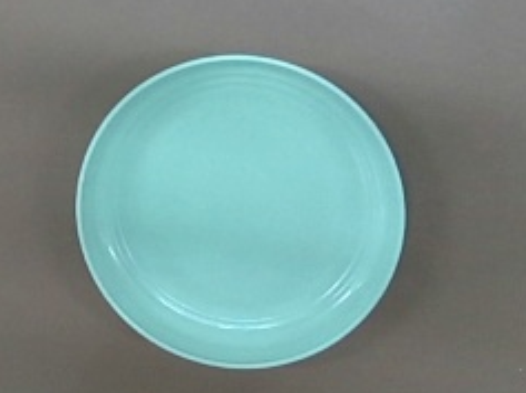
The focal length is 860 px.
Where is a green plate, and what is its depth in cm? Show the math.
Pixel: (240, 203)
Edges: (127, 97), (356, 326)
Size in pixels = √((356 − 127)² + (326 − 97)²) = 324 px
Real size ≈ 19.7 cm
Distance = focal length × real size ÷ size in pixels = 860 × 19.7 ÷ 324 = 52.3 cm
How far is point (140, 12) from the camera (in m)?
0.523
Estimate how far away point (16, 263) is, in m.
0.572
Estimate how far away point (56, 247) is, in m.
0.565
